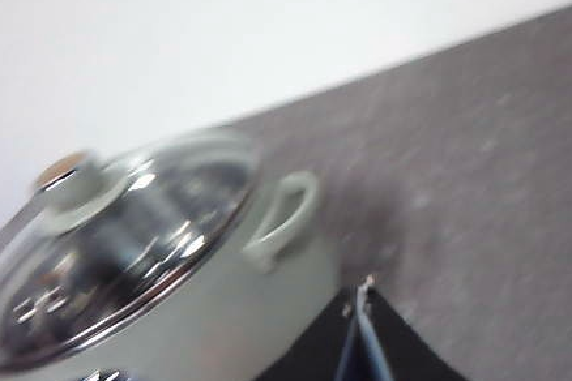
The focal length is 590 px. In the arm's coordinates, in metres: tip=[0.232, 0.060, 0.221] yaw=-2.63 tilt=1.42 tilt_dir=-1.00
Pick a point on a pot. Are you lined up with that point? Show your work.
Pot: pixel (162, 287)
Spot straight below the gripper: below the image
Error right in the image: about -0.144 m
Error up in the image: about 0.150 m
Image right, in the arm's axes = (cos(yaw), sin(yaw)) = (cos(-2.63), sin(-2.63)) = (-0.872, -0.490)
Image up, in the arm's axes = (-sin(yaw), cos(yaw)) = (0.490, -0.872)
Move = error right * image right + error up * image up = -0.144 * (-0.872, -0.490) + 0.150 * (0.490, -0.872) = (0.199, -0.060) m
Goal = tip + move = (0.232, 0.060) + (0.199, -0.060) = (0.431, 0.000) m
Distance to move = sqrt(0.199^2 + (-0.060)^2) = 0.208 m
Lined up (within 0.02 m)? 0.208 >= 0.02, so no
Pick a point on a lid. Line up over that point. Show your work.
Lid: pixel (41, 294)
Spot straight below the gripper: below the image
Error right in the image: about -0.312 m
Error up in the image: about 0.259 m
Image right, in the arm's axes = (cos(yaw), sin(yaw)) = (cos(-2.63), sin(-2.63)) = (-0.872, -0.490)
Image up, in the arm's axes = (-sin(yaw), cos(yaw)) = (0.490, -0.872)
Move = error right * image right + error up * image up = -0.312 * (-0.872, -0.490) + 0.259 * (0.490, -0.872) = (0.399, -0.073) m
Goal = tip + move = (0.232, 0.060) + (0.399, -0.073) = (0.631, -0.013) m
Distance to move = sqrt(0.399^2 + (-0.073)^2) = 0.406 m
Lined up to begin with (within 0.02 m)? 0.406 >= 0.02, so no
